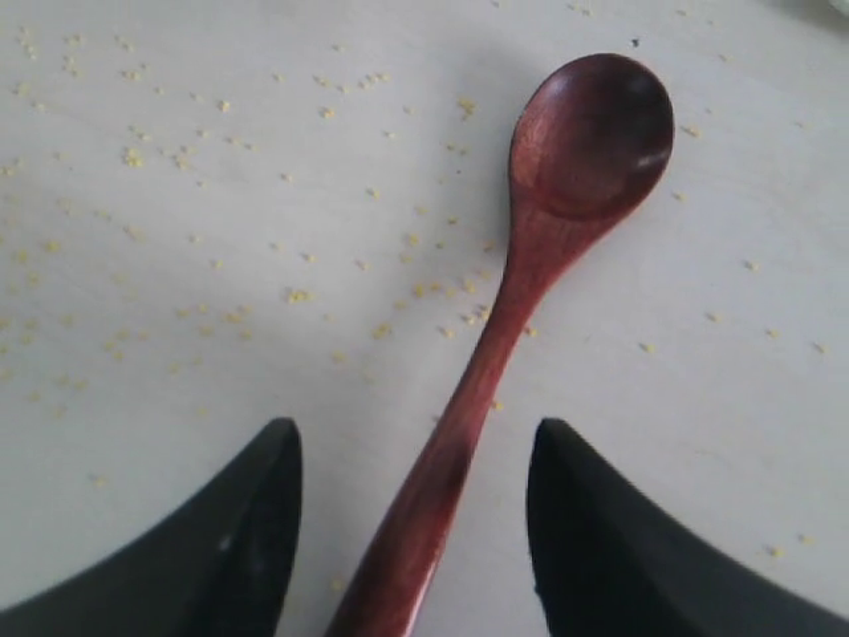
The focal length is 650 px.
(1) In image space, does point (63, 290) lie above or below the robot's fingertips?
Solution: above
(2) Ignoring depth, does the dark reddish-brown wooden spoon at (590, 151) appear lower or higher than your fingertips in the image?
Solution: higher
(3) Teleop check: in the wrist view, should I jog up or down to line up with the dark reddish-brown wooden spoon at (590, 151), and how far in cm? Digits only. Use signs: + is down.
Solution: -4.6
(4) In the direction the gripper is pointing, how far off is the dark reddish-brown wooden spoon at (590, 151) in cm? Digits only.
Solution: 7.5
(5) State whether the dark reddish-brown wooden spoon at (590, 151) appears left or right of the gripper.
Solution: right
